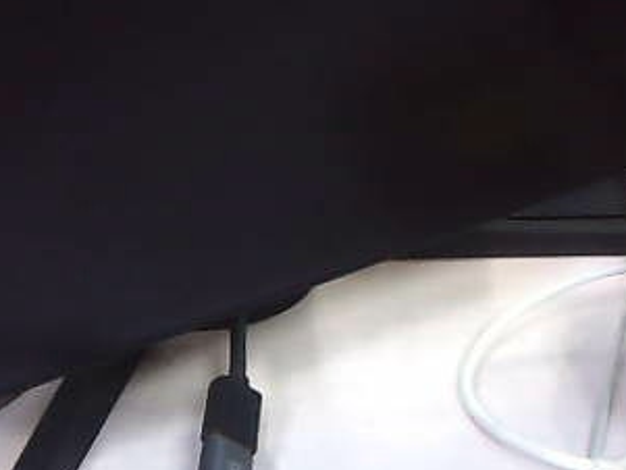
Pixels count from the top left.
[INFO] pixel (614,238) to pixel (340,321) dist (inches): 5.7
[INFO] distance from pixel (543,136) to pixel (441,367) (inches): 4.1
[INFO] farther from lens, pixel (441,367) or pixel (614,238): pixel (614,238)
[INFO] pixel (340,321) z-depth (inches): 16.4
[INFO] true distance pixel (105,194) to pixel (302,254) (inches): 3.1
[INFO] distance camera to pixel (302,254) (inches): 14.0
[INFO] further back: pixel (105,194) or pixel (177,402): pixel (177,402)
